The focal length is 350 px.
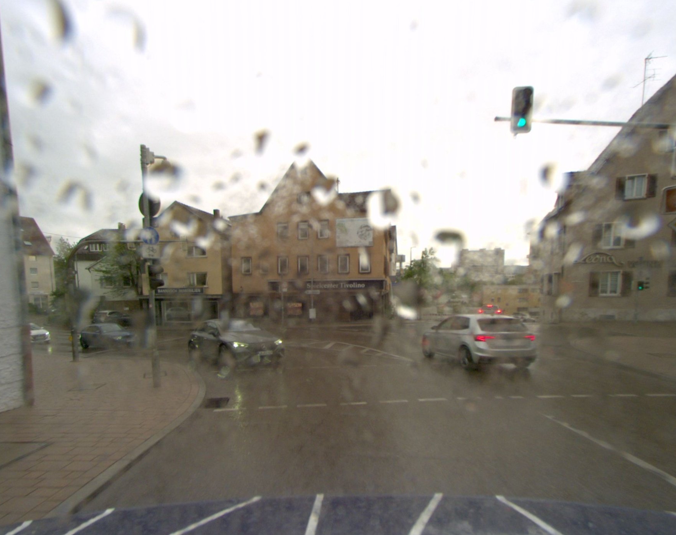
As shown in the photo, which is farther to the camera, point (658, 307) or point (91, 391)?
point (658, 307)

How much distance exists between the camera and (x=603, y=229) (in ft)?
82.7

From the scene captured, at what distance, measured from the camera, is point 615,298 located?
24742 mm

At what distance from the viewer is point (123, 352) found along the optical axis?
17.8m

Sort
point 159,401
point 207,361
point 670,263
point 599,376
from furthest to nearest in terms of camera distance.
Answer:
point 670,263, point 207,361, point 599,376, point 159,401

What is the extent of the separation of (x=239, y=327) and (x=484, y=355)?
841 centimetres

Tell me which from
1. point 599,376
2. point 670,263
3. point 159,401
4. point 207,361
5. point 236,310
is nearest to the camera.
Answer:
point 159,401

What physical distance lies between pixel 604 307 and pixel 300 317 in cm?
2234

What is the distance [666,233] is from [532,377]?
6.36 metres

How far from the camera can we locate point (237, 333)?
12472mm

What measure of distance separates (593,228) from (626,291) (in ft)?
15.6

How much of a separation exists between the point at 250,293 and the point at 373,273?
36.9ft

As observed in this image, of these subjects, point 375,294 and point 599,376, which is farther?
point 375,294

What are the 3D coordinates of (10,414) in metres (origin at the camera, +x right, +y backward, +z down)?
(-5.36, -5.16, 2.36)

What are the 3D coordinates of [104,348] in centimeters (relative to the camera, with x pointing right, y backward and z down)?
(-1392, -1961, 478)

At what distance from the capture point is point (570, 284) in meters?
25.5

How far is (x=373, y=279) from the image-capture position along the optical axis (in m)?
29.0

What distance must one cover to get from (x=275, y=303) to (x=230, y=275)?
5947 millimetres

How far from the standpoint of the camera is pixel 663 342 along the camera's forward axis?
15.1 m

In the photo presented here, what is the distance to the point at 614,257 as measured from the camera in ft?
81.4

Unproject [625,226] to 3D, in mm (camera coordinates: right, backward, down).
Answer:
(18967, -24930, -2511)

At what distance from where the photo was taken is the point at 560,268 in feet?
90.0

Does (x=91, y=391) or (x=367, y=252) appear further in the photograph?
(x=367, y=252)
